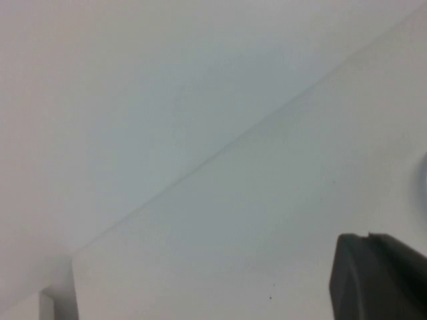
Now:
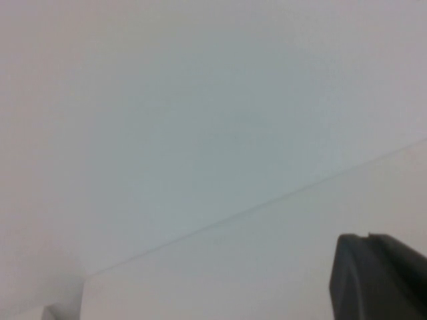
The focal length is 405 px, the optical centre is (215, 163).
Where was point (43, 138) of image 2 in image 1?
out of view
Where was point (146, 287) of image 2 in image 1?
[133, 253]
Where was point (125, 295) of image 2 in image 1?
[115, 265]
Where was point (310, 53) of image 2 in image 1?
out of view
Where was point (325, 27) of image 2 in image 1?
out of view
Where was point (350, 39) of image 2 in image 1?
out of view
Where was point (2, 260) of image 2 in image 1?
out of view
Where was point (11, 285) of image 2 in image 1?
out of view
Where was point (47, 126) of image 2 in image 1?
out of view
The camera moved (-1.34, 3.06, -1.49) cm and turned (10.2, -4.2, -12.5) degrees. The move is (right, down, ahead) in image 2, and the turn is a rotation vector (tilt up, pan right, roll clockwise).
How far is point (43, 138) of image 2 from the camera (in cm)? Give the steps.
In image 1: out of view, so can't triangulate
Depth by eye ≈ 52.2 cm
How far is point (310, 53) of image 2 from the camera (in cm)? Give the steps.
In image 1: out of view, so can't triangulate
Depth by eye ≈ 54.1 cm
